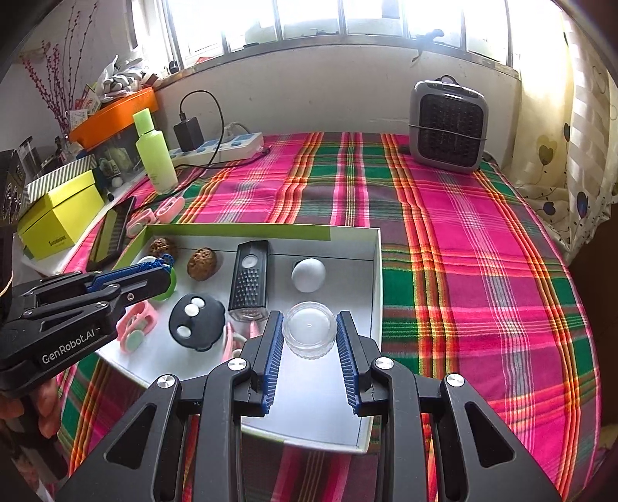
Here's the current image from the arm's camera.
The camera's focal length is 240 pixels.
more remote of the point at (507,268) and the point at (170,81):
the point at (170,81)
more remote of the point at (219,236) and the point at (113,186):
the point at (113,186)
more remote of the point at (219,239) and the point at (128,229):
the point at (128,229)
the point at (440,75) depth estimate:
13.3 in
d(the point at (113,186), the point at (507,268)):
30.6 in
